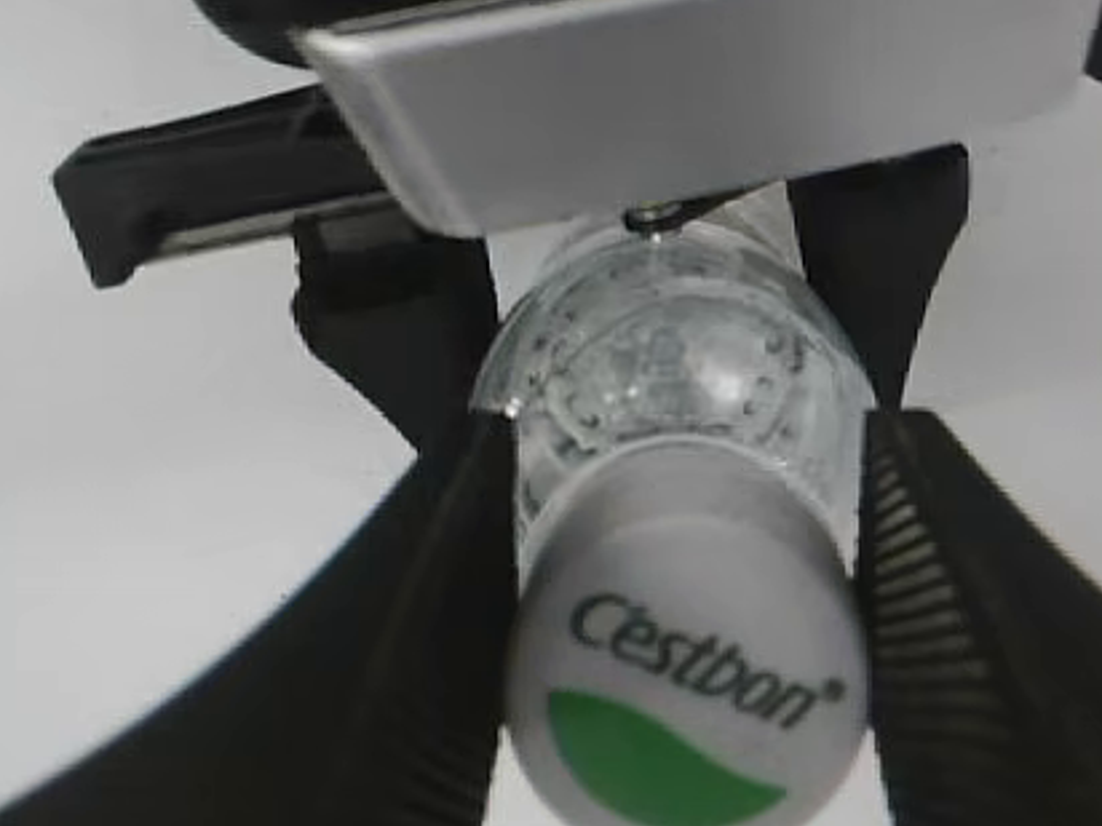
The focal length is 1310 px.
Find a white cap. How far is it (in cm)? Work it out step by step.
Location: (680, 701)
Edge pixels: (514, 652), (865, 652)
Size in pixels = 865 - 514 = 351 px
True size ≈ 2.9 cm
Depth = focal length * true size / size in pixels = 1310 * 2.9 / 351 = 10.8 cm
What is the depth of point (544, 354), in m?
0.167
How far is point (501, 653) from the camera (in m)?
0.108
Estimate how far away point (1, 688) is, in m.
0.287
